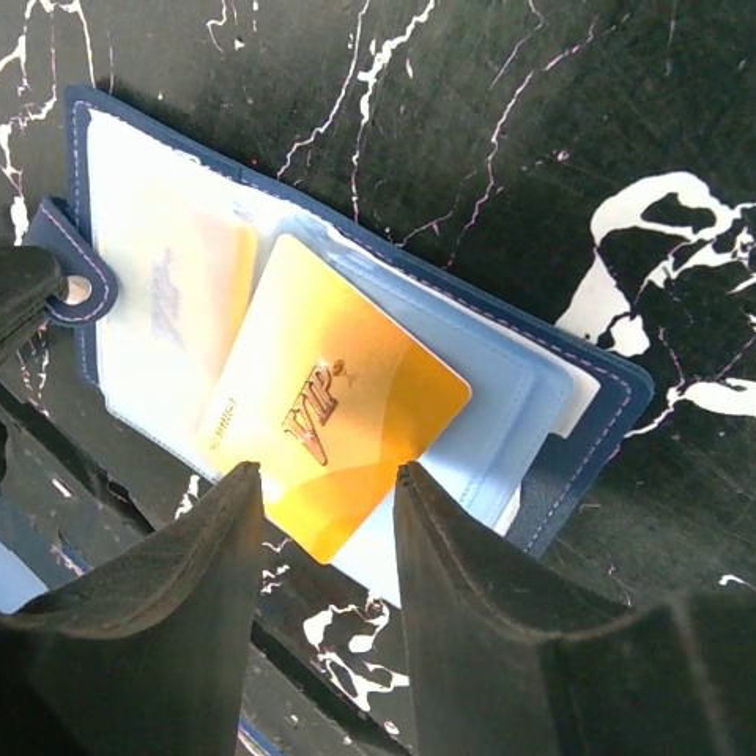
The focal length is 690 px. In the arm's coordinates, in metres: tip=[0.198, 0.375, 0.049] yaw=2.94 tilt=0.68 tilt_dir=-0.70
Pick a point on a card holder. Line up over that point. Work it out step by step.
Card holder: pixel (544, 421)
Spot straight below the gripper: (357, 415)
Gap right in the picture: about 0.044 m
Gap up in the picture: about 0.014 m
Picture right, in the arm's axes = (cos(yaw), sin(yaw)) = (cos(2.94), sin(2.94)) = (-0.980, 0.200)
Picture up, in the arm's axes = (-sin(yaw), cos(yaw)) = (-0.200, -0.980)
Move = gap right * picture right + gap up * picture up = 0.044 * (-0.980, 0.200) + 0.014 * (-0.200, -0.980) = (-0.046, -0.005) m
Goal = tip + move = (0.198, 0.375) + (-0.046, -0.005) = (0.152, 0.370) m
Length of the move = sqrt((-0.046)^2 + (-0.005)^2) = 0.046 m
Lined up before moving (within 0.02 m)? 0.046 >= 0.02, so no
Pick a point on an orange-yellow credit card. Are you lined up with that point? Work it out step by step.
Orange-yellow credit card: pixel (336, 400)
Spot straight below the gripper: (357, 415)
Gap right in the picture: about -0.005 m
Gap up in the picture: about 0.002 m
Picture right, in the arm's axes = (cos(yaw), sin(yaw)) = (cos(2.94), sin(2.94)) = (-0.980, 0.200)
Picture up, in the arm's axes = (-sin(yaw), cos(yaw)) = (-0.200, -0.980)
Move = gap right * picture right + gap up * picture up = -0.005 * (-0.980, 0.200) + 0.002 * (-0.200, -0.980) = (0.004, -0.003) m
Goal = tip + move = (0.198, 0.375) + (0.004, -0.003) = (0.202, 0.372) m
Length of the move = sqrt(0.004^2 + (-0.003)^2) = 0.005 m
Lined up (within 0.02 m)? 0.005 < 0.02, so yes
